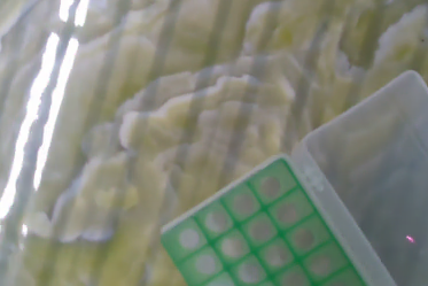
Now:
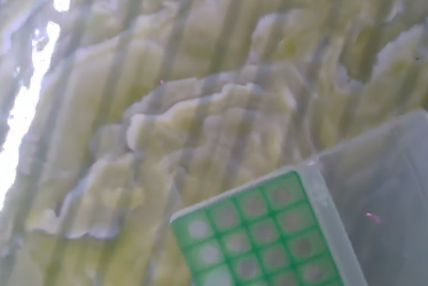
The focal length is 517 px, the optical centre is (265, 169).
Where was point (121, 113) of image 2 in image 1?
[113, 111]
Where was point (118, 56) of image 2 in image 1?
[110, 54]
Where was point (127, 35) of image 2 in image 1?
[118, 31]
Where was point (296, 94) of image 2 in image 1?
[295, 84]
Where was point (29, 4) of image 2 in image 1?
[17, 3]
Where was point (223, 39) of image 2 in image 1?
[215, 30]
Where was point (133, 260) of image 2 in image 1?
[129, 264]
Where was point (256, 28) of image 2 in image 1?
[250, 17]
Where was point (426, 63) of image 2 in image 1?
out of view
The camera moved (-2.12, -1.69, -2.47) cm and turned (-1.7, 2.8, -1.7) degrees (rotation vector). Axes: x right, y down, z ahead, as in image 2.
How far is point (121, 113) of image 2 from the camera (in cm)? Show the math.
Match in image 1: (113, 111)
Lens distortion: small
With the camera's turn undone = (113, 111) rotated by (1.7, -2.8, 1.7) degrees = (87, 89)
Shift in x = 87 - 121 = -34 px
Pixels from centre = 87 - 265 = -178 px
Depth = (focal length · move right - pixels from centre · move ahead) / shift = (517 · (-2.12) - (-178) · (-2.47)) / (-34) = (-1096.04 - 439.66) / (-34) = -1535.7 / (-34) = 45.2 cm
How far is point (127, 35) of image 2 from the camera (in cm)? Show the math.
Match in image 1: (118, 31)
Lens distortion: small
With the camera's turn undone = (118, 31) rotated by (1.7, -2.8, 1.7) degrees = (93, 7)
Shift in x = 93 - 127 = -34 px
Pixels from centre = 93 - 265 = -172 px
Depth = (focal length · move right - pixels from centre · move ahead) / shift = (517 · (-2.12) - (-172) · (-2.47)) / (-34) = (-1096.04 - 424.84) / (-34) = -1520.88 / (-34) = 44.7 cm
